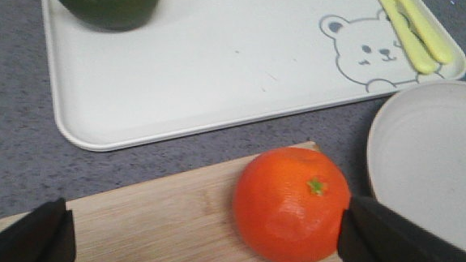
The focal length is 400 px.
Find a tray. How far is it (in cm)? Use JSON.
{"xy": [250, 38], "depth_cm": 37.9}
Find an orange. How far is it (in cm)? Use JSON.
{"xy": [292, 195], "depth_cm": 22.3}
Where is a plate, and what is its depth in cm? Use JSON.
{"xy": [416, 146], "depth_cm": 33.4}
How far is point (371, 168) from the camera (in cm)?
29.5
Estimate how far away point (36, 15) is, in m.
0.360
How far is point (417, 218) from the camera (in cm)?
30.1
